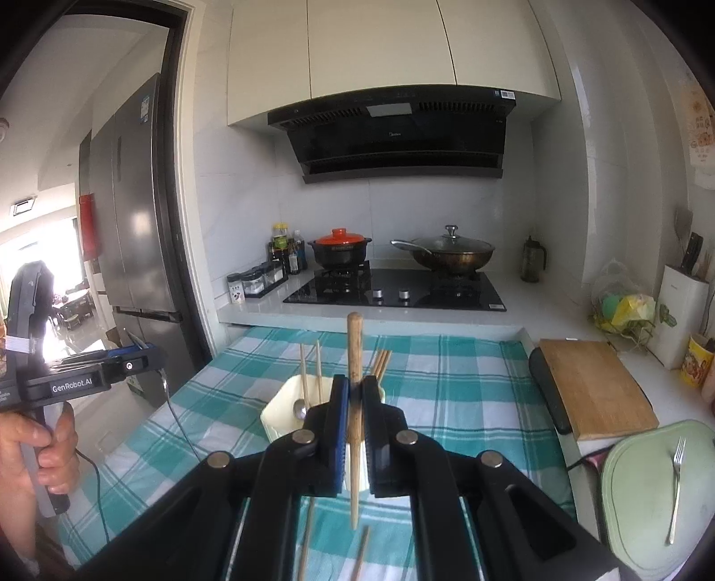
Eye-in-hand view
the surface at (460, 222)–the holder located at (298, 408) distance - 106.0 cm.
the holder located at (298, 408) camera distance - 43.5 cm.
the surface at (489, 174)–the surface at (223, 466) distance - 121.9 cm.
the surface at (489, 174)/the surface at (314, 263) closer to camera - The surface at (489, 174).
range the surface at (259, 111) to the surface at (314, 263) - 80.1 cm.
